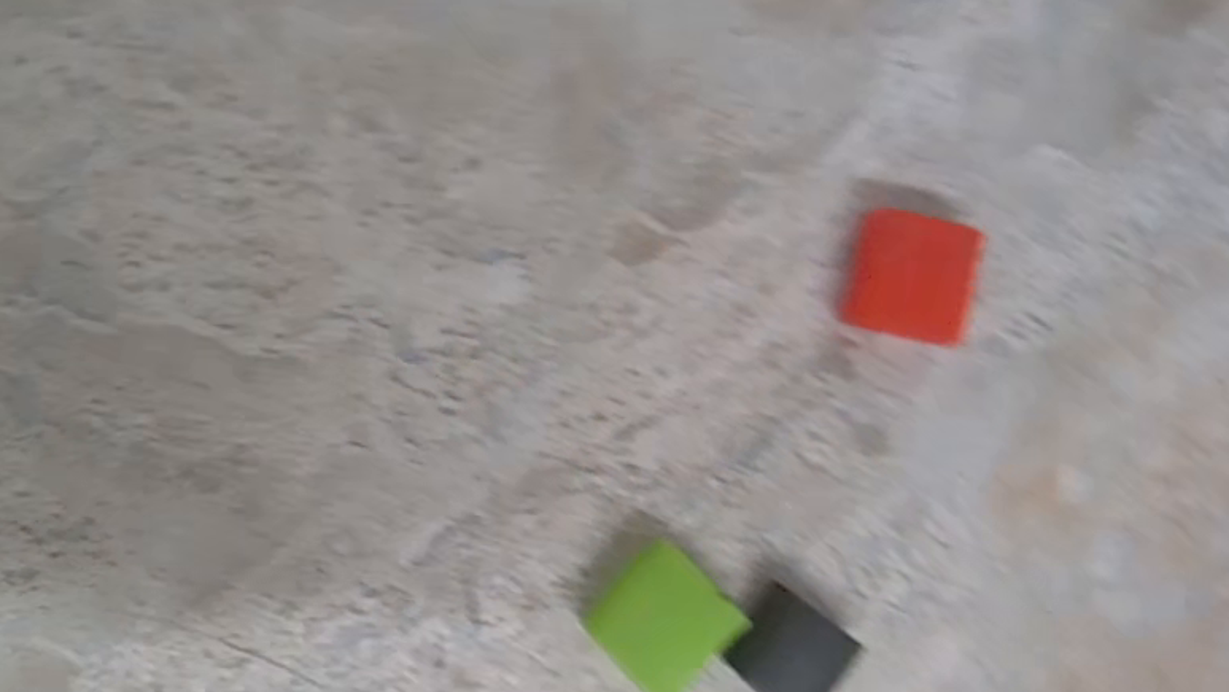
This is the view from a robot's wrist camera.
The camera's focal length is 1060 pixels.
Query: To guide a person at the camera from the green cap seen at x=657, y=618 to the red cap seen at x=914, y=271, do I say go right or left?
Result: right
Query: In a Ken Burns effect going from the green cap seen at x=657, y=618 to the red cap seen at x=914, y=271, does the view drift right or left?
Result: right
